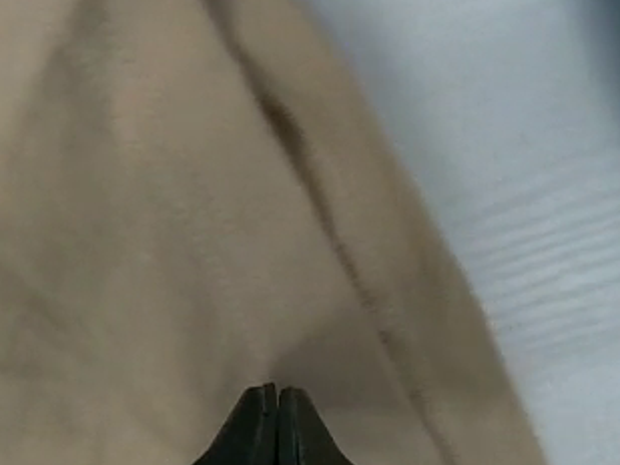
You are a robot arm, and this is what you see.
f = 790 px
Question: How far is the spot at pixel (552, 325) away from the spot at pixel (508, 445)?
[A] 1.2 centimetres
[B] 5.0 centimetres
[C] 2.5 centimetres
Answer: C

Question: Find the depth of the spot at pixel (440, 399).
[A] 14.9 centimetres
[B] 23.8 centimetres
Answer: A

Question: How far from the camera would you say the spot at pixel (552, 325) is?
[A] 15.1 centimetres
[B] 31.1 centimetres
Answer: A

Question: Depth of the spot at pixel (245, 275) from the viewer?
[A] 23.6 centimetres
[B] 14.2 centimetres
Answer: B

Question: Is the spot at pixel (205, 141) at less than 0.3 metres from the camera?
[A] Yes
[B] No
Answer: A

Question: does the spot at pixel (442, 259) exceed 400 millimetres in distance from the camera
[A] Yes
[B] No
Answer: B

